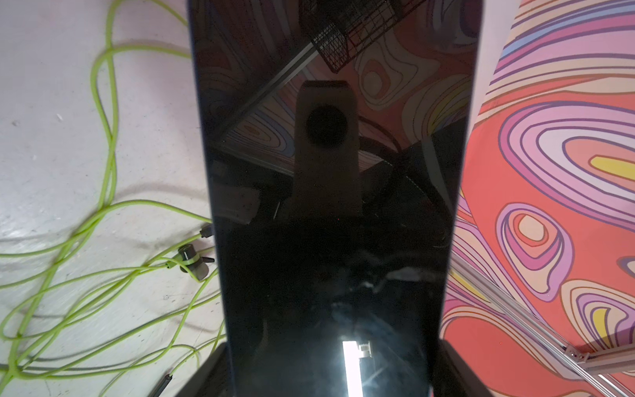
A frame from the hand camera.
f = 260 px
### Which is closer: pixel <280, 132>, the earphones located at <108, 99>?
pixel <280, 132>

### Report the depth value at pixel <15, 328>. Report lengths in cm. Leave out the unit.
14.4

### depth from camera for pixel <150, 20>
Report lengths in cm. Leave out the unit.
11.5

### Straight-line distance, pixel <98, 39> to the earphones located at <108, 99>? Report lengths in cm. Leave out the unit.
2.2

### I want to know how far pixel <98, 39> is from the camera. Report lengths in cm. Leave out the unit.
10.8

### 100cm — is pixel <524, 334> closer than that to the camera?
Yep.

